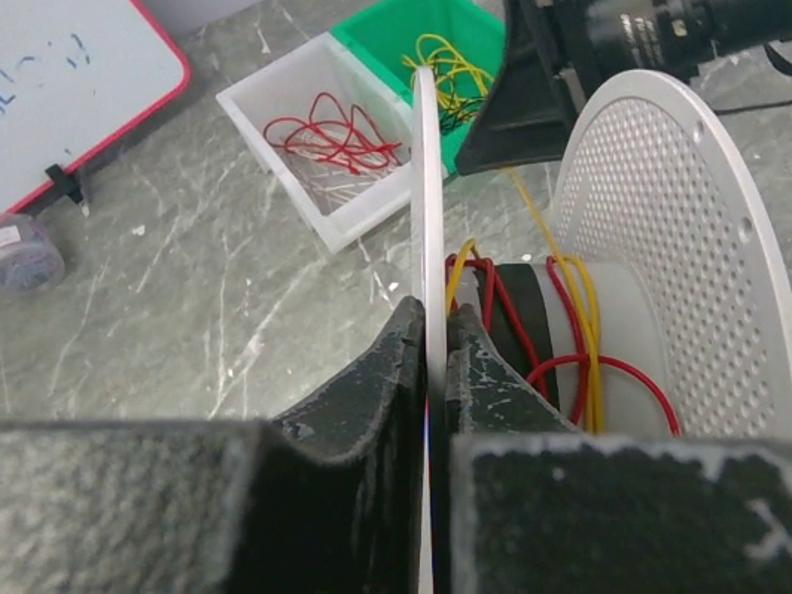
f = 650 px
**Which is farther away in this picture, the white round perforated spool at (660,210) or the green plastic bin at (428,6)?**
The green plastic bin, I'd say.

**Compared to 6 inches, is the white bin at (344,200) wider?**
Nope

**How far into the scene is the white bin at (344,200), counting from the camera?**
Roughly 22.5 inches.

